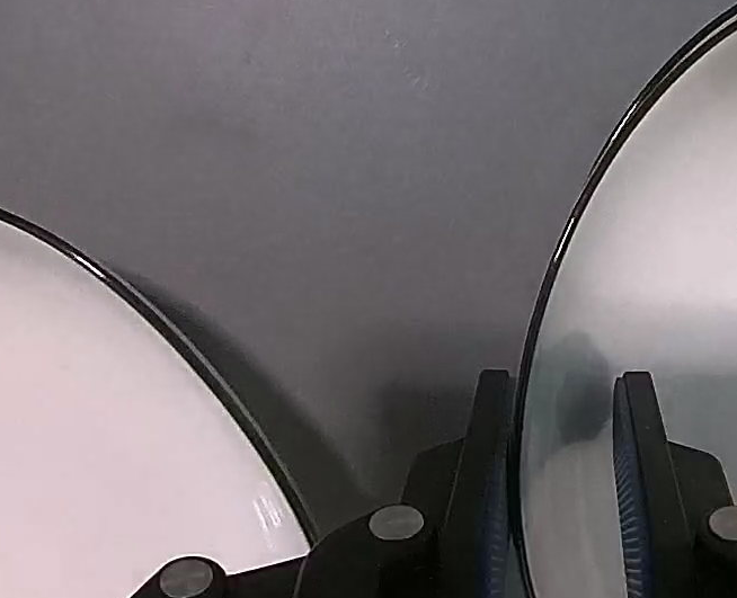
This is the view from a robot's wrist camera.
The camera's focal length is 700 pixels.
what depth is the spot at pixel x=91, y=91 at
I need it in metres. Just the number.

0.157

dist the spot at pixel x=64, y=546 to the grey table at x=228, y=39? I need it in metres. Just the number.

0.141

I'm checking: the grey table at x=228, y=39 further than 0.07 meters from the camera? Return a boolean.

true

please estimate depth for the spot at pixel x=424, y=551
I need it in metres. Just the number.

0.078

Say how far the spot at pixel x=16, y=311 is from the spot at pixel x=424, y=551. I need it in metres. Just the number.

0.118

